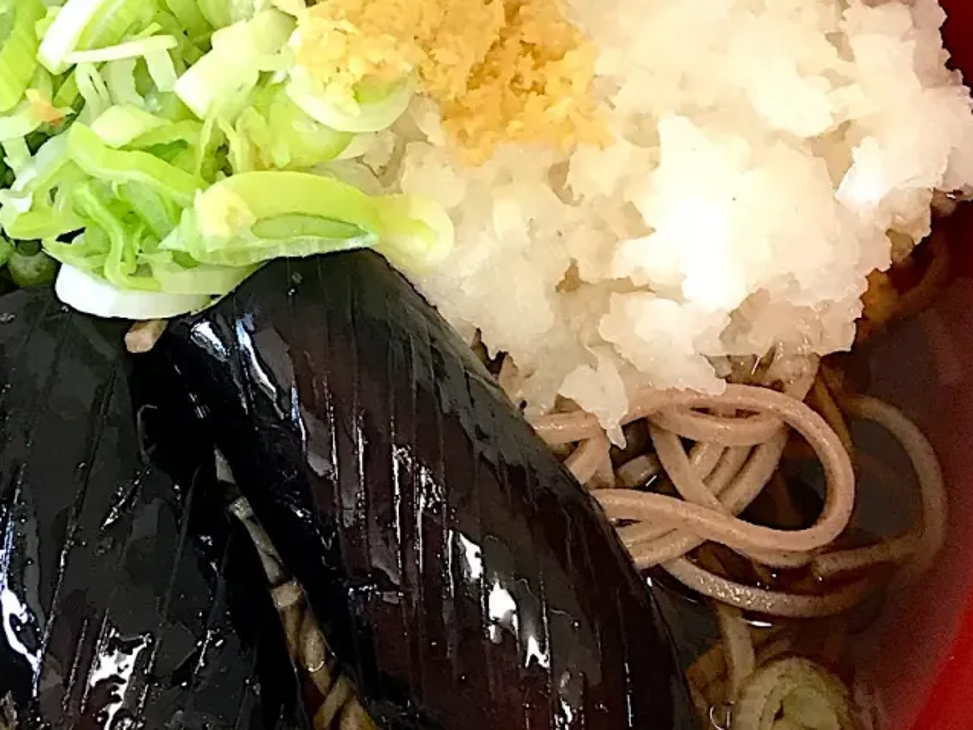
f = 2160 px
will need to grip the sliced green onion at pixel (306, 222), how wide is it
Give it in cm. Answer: about 0.9 centimetres
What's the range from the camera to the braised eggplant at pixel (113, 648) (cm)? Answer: about 23.7 centimetres
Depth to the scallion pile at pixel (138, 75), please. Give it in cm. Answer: about 26.0 centimetres
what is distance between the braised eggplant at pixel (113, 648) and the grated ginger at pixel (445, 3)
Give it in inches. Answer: about 3.2 inches
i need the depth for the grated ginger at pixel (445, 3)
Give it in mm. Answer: about 252 millimetres
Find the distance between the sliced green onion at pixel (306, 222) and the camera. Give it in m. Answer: about 0.253 metres
